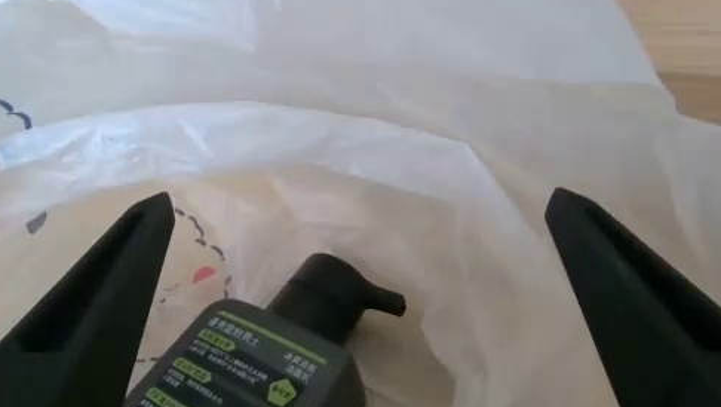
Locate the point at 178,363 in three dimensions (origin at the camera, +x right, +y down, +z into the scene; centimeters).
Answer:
(-6.4, 5.6, 16.3)

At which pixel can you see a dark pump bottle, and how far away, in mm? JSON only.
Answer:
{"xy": [249, 391], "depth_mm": 152}

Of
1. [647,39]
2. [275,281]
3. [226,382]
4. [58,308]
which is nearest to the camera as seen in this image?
[58,308]

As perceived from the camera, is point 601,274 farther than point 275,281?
No

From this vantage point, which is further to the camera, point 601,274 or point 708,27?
point 708,27

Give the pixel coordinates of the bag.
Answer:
[298, 109]

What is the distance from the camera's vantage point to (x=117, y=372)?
0.270ft

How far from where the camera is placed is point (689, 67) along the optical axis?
0.278 m

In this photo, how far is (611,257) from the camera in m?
0.097

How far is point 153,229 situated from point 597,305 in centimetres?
9.3

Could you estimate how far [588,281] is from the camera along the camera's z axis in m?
0.103

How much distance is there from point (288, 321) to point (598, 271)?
109mm

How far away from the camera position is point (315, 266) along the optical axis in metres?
0.192

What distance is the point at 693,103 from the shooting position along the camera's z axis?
28.6cm

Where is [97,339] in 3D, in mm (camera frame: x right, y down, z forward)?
(-43, 22, 75)

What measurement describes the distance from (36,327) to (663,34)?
31.5 cm

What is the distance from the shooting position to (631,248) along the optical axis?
9.9 centimetres

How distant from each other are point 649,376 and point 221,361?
0.126 m

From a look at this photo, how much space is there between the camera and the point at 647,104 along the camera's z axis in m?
0.297
